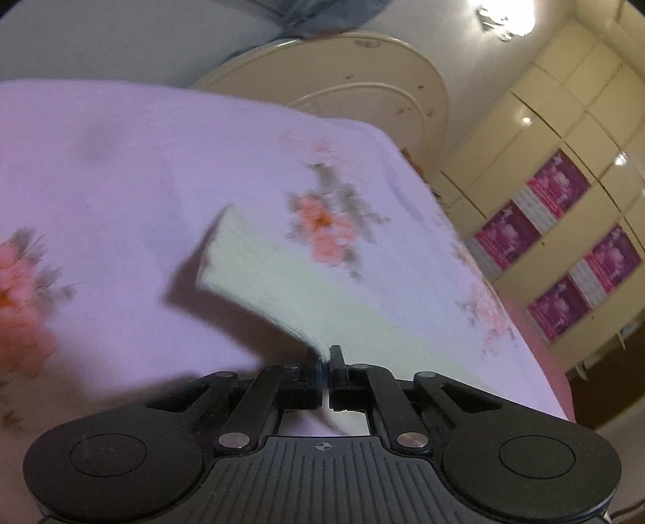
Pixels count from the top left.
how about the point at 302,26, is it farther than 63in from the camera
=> no
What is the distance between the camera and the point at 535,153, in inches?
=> Its depth is about 73.6in.
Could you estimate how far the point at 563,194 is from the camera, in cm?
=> The point at 563,194 sits about 178.6cm away.
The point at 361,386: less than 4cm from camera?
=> no
